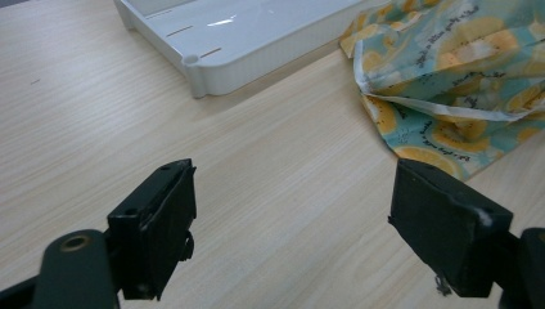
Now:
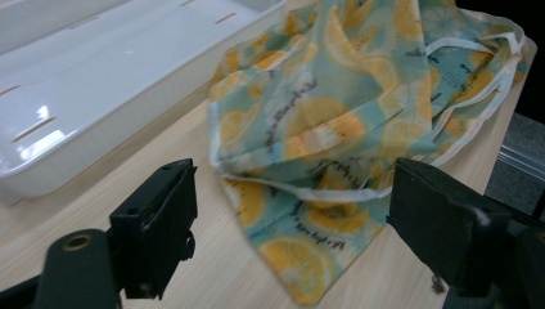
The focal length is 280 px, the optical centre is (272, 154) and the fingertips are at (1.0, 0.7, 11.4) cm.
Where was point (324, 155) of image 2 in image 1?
[475, 65]
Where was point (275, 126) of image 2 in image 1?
[429, 47]
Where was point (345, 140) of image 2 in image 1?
[498, 53]
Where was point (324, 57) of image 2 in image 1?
out of view
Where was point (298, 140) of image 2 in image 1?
[451, 55]
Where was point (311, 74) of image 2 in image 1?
[472, 4]
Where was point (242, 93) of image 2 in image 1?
[380, 38]
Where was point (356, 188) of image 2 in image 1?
[489, 109]
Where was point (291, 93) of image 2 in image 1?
[447, 21]
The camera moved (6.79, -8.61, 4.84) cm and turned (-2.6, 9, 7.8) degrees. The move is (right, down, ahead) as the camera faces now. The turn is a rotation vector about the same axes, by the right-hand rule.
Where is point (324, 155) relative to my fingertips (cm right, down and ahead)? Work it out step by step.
Match in image 1: (475, 65)
Lens distortion: small
With the camera's turn undone = (475, 65) rotated by (2.6, -9, -7.8) degrees = (404, 37)
Disparity in y = 37 - 155 = -118 px
Pixels from centre = 37 - 154 = -117 px
Depth = (focal length × move down - pixels from centre × move ahead) / disparity = (280 × (-8.61) - (-117) × 4.84) / (-118) = (-2410.8 - (-566.28)) / (-118) = -1844.52 / (-118) = 15.6 cm
Right of the camera = (x - centre x) × depth / focal length = (324 - 272) × 15.6 / 280 = 2.9 cm
Down from the camera = (y - centre y) × depth / focal length = (155 - 154) × 15.6 / 280 = 0.1 cm
From the fingertips = (right, down, depth) - fingertips = (2.9, 0.1, 15.6) - (1.0, 0.7, 11.4) = (1.9, -0.6, 4.2) cm
Is that point where the fingertips would close? no
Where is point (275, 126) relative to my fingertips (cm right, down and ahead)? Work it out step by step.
Match in image 1: (429, 47)
Lens distortion: small
With the camera's turn undone = (429, 47) rotated by (2.6, -9, -7.8) degrees = (362, 23)
Disparity in y = 23 - 126 = -103 px
Pixels from centre = 23 - 154 = -131 px
Depth = (focal length × move down - pixels from centre × move ahead) / disparity = (280 × (-8.61) - (-131) × 4.84) / (-103) = (-2410.8 - (-634.04)) / (-103) = -1776.76 / (-103) = 17.3 cm
Right of the camera = (x - centre x) × depth / focal length = (275 - 272) × 17.3 / 280 = 0.2 cm
Down from the camera = (y - centre y) × depth / focal length = (126 - 154) × 17.3 / 280 = -1.7 cm
From the fingertips = (right, down, depth) - fingertips = (0.2, -1.7, 17.3) - (1.0, 0.7, 11.4) = (-0.8, -2.4, 5.9) cm
Is that point where the fingertips would close? no
